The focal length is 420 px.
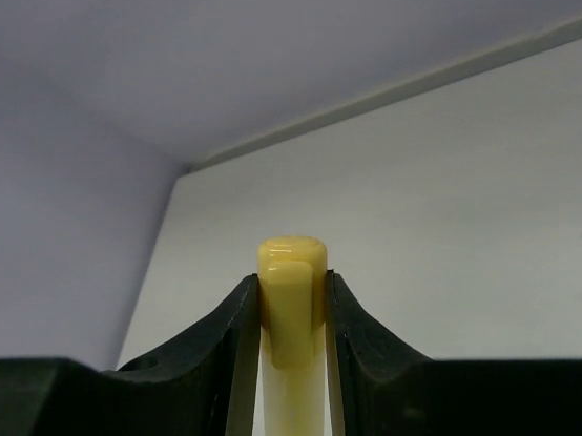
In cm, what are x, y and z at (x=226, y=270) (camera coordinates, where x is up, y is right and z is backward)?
(-7.3, -8.9, -57.9)

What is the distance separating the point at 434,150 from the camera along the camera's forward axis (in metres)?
0.423

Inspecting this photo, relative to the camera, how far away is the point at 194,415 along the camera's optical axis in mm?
60

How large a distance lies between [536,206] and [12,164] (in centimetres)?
66.7

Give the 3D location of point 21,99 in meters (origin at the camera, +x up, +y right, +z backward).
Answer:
(0.175, -0.397, -0.629)

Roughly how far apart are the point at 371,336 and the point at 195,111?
0.642 meters

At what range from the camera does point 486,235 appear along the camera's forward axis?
346 millimetres

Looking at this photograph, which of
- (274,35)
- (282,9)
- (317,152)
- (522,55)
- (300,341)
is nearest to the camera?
(300,341)

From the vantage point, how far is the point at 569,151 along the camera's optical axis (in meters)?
0.328

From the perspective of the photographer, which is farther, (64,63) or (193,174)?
(193,174)

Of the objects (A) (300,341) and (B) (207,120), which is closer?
(A) (300,341)

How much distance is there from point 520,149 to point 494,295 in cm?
13.5

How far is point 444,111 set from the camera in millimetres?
436

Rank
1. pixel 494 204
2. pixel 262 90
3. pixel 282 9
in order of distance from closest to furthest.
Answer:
1. pixel 494 204
2. pixel 282 9
3. pixel 262 90

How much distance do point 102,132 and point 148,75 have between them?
0.516ft

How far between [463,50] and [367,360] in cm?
47.5

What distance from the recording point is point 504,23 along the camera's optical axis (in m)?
0.417

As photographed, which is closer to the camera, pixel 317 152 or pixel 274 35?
pixel 274 35

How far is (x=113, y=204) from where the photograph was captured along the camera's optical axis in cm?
71.0

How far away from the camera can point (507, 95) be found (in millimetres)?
392

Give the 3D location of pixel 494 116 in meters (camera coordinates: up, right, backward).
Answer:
(0.098, 0.196, -0.392)

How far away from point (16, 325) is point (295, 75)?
1.705 feet

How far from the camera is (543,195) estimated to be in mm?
328
